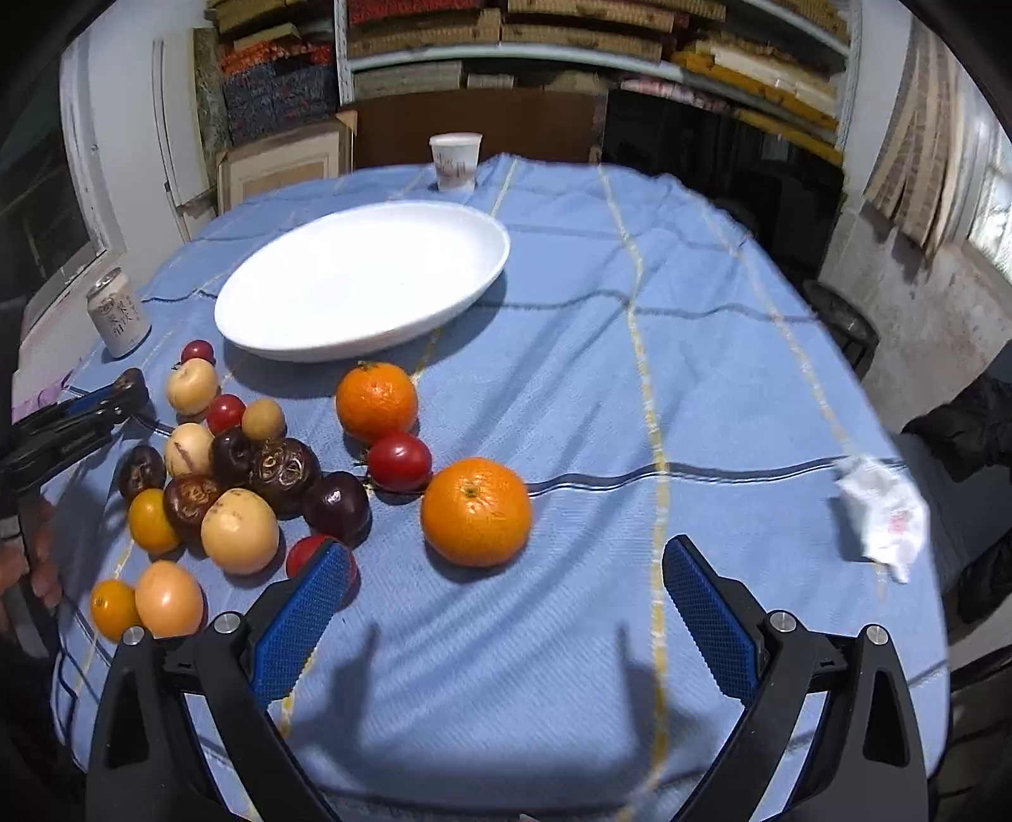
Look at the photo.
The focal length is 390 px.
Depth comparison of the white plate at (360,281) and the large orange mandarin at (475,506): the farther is the white plate.
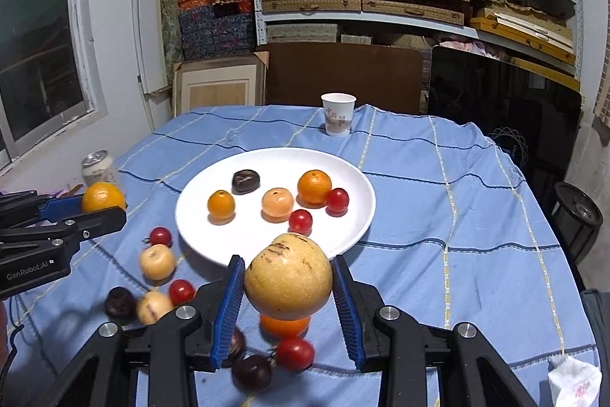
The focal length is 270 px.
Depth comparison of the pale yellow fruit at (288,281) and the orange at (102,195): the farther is the orange.
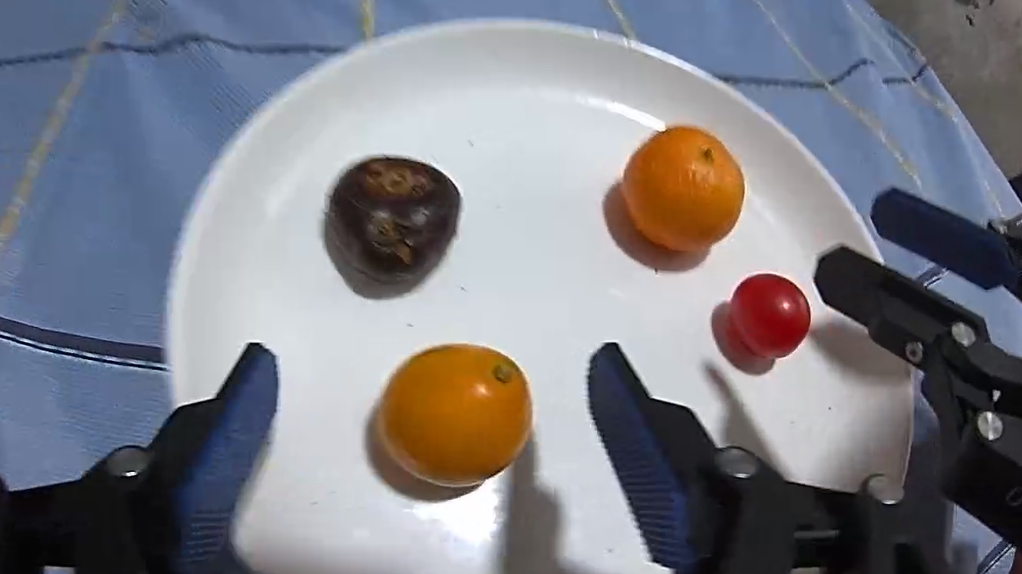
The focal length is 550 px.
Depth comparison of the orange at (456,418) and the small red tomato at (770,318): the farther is the small red tomato.
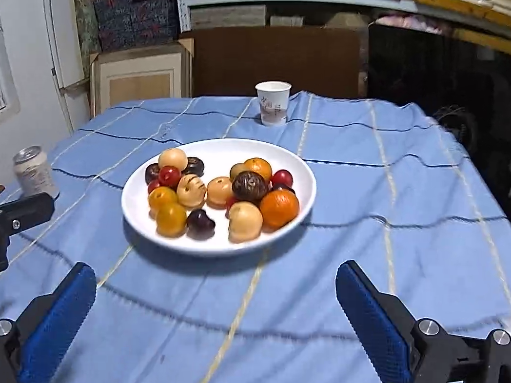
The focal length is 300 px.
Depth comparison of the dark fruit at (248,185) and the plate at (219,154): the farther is the plate.
